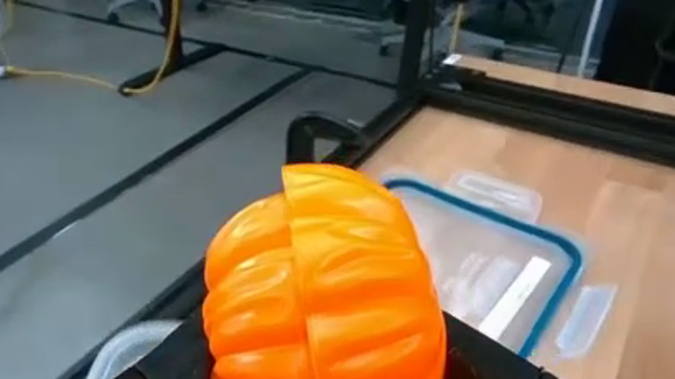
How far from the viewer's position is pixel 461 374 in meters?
0.081

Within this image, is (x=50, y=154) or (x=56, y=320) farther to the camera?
(x=50, y=154)

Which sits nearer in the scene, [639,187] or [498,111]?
[639,187]

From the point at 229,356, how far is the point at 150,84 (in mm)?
2876

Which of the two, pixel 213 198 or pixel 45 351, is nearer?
pixel 45 351

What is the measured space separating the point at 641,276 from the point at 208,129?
212.9cm

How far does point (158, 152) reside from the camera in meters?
2.169

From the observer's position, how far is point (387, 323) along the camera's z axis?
7.6 centimetres

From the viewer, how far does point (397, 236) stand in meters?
0.085

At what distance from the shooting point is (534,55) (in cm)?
291.6

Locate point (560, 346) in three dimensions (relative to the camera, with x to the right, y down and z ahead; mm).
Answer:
(135, 96, 335)

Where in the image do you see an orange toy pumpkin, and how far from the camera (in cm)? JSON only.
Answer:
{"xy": [316, 345], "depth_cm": 7.2}

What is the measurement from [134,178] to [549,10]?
2.277m

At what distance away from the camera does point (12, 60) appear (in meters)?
2.974

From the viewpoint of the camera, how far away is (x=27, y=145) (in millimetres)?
2190

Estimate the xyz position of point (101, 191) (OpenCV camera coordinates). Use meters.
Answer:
(-0.892, 0.007, 1.926)

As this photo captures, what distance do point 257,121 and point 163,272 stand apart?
3.397ft

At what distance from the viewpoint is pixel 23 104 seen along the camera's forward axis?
99.21 inches
